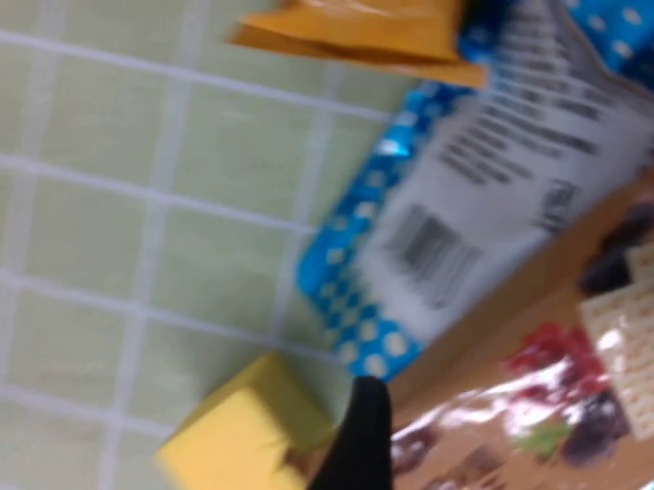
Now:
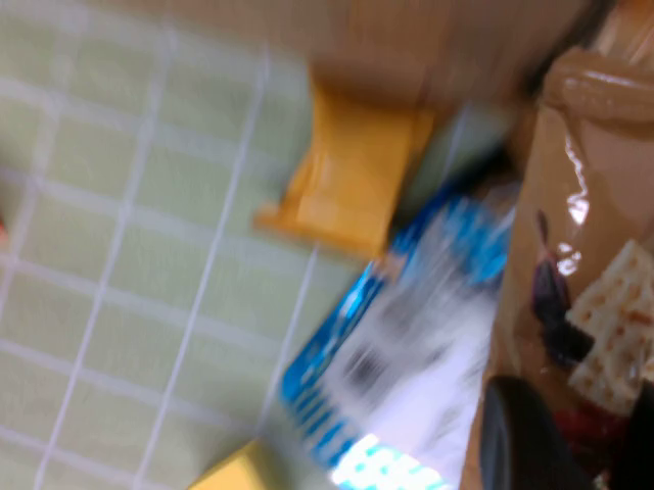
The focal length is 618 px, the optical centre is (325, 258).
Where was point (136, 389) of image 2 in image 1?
[100, 294]
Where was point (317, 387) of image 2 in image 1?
[351, 273]
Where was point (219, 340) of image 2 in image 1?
[203, 219]
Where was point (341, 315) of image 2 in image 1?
[377, 167]
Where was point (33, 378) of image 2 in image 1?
out of view
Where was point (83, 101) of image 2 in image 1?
out of view
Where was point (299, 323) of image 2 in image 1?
[316, 185]
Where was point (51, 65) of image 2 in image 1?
out of view
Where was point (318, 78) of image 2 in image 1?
out of view
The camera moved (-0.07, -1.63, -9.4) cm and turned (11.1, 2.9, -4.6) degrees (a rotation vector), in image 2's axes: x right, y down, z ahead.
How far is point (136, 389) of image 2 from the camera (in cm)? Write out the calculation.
Match in image 1: (100, 294)
Lens distortion: small
Without the rotation = (100, 294) rotated by (-11.1, -2.9, 4.6) degrees = (50, 398)
Parallax in x = 50 - 136 = -86 px
Pixels from centre = 50 - 325 = -275 px
Depth = (focal length · move right - pixels from centre · move ahead) / parallax = (618 · (-0.07) - (-275) · (-9.4)) / (-86) = (-43.26 - 2585) / (-86) = -2628.26 / (-86) = 30.6 cm
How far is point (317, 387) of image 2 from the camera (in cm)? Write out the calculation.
Match in image 1: (351, 273)
Lens distortion: small
Without the rotation = (351, 273) rotated by (-11.1, -2.9, 4.6) degrees = (314, 396)
Parallax in y = 396 - 387 = 9 px, too small to triangulate
Depth by eye ≈ 27.5 cm
